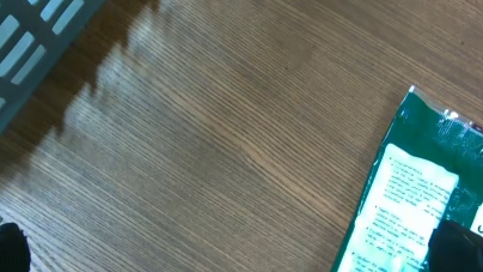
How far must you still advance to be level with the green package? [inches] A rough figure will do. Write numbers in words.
Six inches
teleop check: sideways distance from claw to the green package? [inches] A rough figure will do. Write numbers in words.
Right six inches
